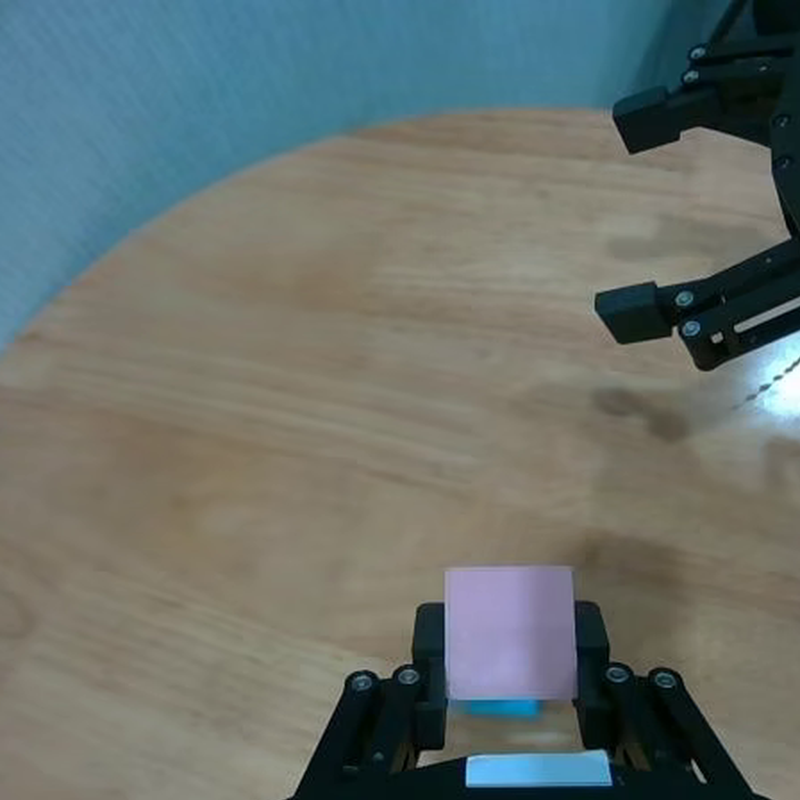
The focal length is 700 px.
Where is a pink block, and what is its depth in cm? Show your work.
Location: (509, 624)
Edges: (510, 566), (510, 699)
Span in the image = 699 − 566 = 133 px
Actual span ≈ 3.0 cm
Depth = focal length × actual span / span in the image = 700 × 3.0 / 133 = 15.8 cm
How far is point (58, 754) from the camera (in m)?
0.296
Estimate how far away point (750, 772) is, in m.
0.255
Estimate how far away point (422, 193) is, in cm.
38.4
